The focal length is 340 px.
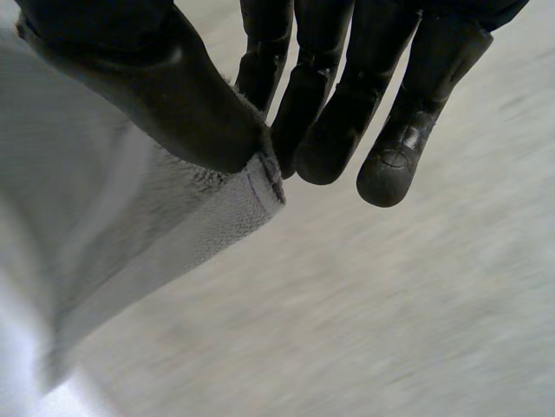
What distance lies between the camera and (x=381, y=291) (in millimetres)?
559

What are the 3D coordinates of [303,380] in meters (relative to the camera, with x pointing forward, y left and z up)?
(0.539, -0.045, -0.276)

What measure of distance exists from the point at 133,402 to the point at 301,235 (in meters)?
0.365

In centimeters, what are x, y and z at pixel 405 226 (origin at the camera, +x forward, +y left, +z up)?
(57.0, -21.9, -3.5)

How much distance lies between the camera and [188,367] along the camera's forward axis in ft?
1.740

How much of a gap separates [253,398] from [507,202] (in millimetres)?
535

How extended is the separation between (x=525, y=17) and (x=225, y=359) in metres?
0.793

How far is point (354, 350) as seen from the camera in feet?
1.798

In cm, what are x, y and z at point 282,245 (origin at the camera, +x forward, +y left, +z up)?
(55.5, -1.3, -6.4)

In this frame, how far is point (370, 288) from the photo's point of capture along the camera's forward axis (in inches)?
21.97

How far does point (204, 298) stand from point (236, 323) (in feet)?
0.212

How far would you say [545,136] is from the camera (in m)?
0.599

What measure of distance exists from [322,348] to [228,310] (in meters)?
0.162

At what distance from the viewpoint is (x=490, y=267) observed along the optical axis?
0.574 meters

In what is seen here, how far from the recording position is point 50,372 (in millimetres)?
497

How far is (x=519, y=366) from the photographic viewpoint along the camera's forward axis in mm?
563

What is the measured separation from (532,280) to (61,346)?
0.776 metres

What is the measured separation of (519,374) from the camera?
561 mm
